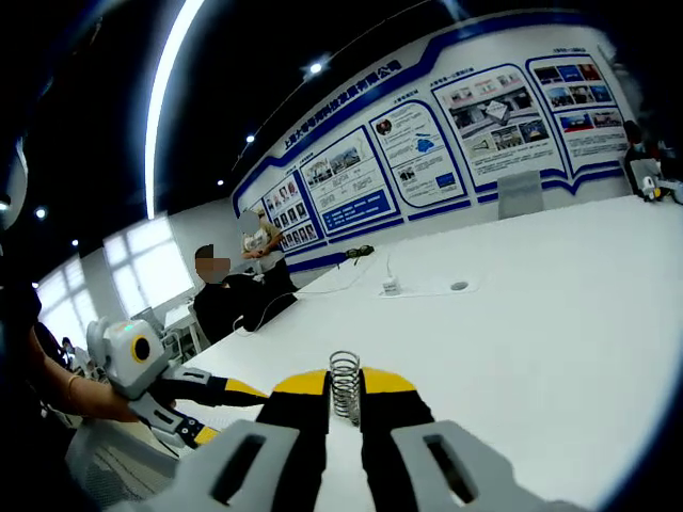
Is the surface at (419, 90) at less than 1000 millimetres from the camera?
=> Nope
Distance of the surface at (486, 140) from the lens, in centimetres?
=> Roughly 147.3 centimetres
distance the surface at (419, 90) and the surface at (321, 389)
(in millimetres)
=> Roughly 2411 millimetres
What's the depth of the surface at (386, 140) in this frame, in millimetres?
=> Roughly 2062 millimetres
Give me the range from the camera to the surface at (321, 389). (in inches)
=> Roughly 3.1 inches
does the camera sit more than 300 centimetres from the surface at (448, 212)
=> Nope
